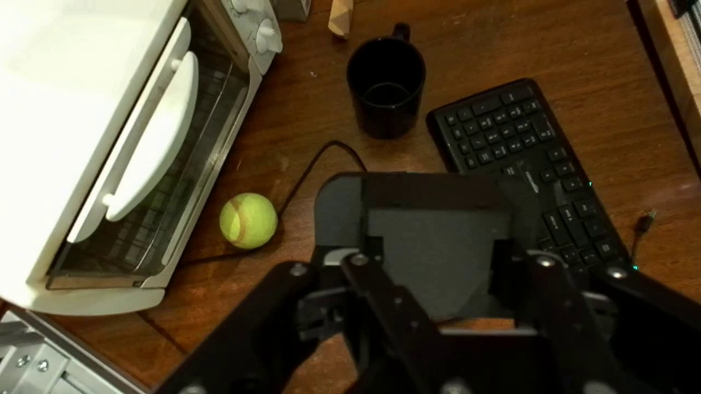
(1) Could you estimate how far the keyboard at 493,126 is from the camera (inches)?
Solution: about 18.4 inches
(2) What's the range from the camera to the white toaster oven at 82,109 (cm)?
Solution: about 31.3 centimeters
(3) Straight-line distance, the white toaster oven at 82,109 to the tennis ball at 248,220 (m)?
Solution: about 0.181 meters
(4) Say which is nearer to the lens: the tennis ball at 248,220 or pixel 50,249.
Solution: pixel 50,249
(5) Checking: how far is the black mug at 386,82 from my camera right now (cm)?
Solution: about 50.0 centimeters
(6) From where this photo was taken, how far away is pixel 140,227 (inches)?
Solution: about 17.2 inches
